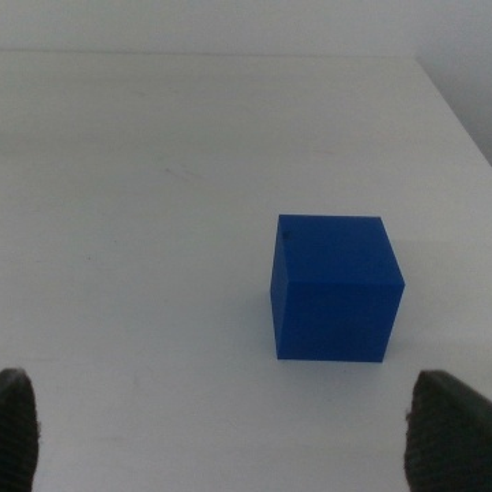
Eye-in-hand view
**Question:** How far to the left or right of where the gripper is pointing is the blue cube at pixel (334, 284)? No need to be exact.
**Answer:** right by 2in

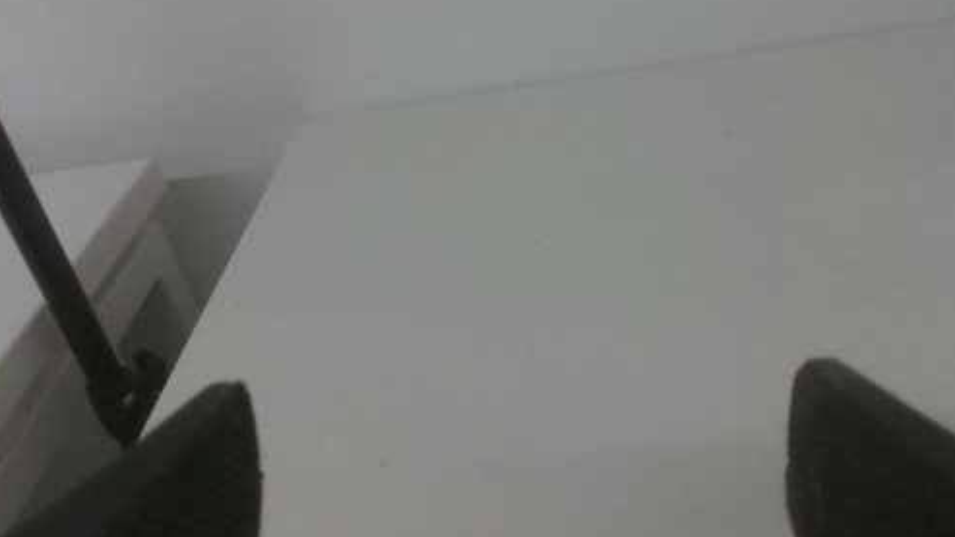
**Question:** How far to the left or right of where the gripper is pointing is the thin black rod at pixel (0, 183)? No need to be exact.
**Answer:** left by 9in

